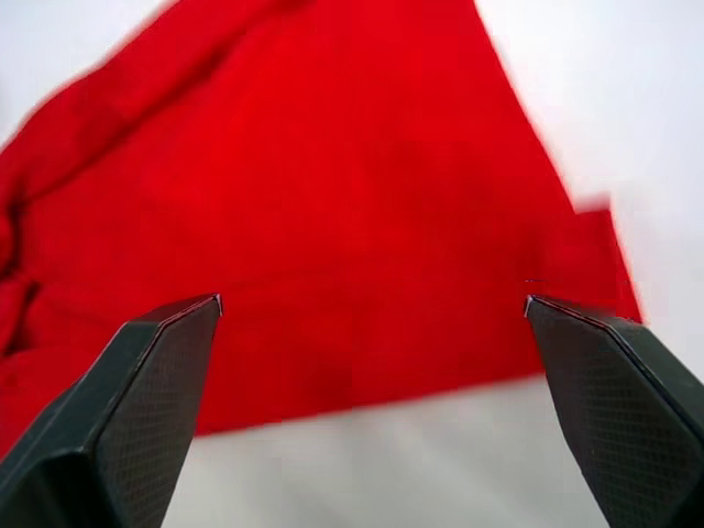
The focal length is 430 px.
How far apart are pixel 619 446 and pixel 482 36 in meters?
0.133

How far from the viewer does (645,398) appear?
6.2 cm

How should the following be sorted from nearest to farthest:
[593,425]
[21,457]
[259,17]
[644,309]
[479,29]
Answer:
[21,457]
[593,425]
[644,309]
[479,29]
[259,17]

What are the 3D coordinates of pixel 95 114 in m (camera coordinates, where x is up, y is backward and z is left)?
(0.079, -0.231, 0.139)

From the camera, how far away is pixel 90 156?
0.241 metres

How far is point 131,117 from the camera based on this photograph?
0.743 ft

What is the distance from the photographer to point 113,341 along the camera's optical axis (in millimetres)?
68

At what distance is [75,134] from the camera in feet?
0.780

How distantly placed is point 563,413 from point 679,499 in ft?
0.095

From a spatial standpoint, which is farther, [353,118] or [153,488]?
[353,118]

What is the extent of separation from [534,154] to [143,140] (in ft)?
0.638

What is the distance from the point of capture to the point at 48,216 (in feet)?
0.809

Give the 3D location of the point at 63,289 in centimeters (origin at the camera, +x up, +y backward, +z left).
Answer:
(-1.6, -23.2, 15.7)

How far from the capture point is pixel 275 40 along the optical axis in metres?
0.204

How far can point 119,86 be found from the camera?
22.6cm

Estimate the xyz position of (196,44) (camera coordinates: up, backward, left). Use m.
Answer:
(0.110, -0.217, 0.079)

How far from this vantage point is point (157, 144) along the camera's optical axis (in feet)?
0.728

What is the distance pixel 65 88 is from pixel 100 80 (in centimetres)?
2.8

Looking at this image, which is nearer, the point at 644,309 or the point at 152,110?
the point at 644,309

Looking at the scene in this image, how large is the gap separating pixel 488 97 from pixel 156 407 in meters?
0.132

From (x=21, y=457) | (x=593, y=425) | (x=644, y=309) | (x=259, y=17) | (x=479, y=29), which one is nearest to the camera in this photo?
(x=21, y=457)

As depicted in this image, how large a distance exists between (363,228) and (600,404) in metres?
0.093

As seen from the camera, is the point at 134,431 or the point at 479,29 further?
the point at 479,29
